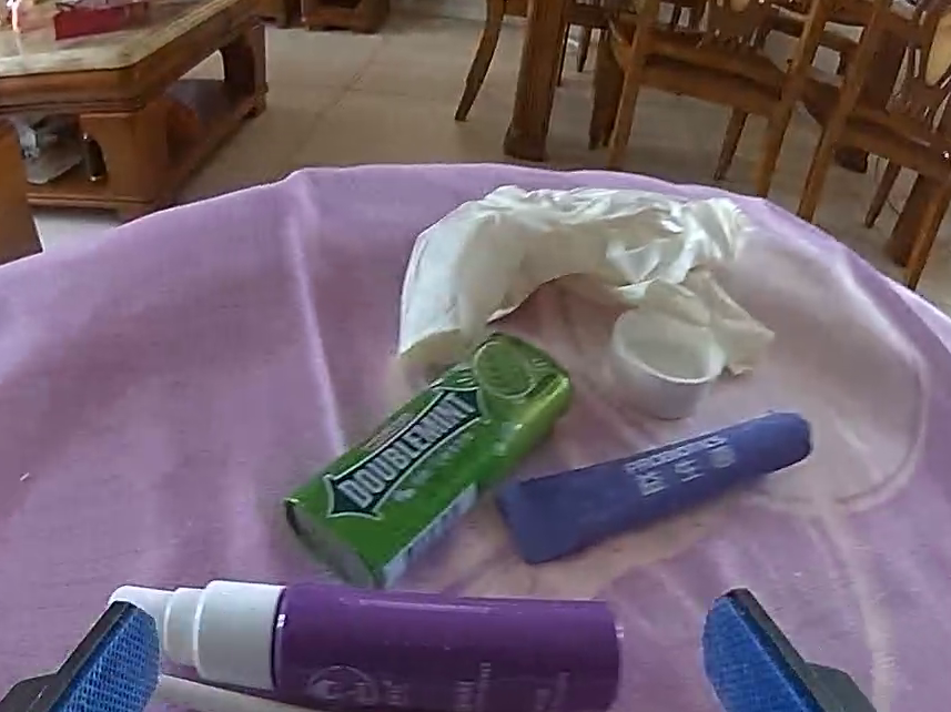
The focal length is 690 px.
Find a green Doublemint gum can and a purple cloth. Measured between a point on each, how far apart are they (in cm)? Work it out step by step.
Green Doublemint gum can: at (368, 517), depth ≈ 16.0 cm
Purple cloth: at (60, 427), depth ≈ 18.7 cm
Offset in the image plane ≈ 10.0 cm
Depth offset = 18.7 - 16.0 = 2.7 cm
Distance = √(offset in the image plane² + depth offset²) = √(10.0² + 2.7²) = 10.4 cm
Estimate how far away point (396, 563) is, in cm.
16.0
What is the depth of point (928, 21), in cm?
109.3
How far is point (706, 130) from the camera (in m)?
2.268
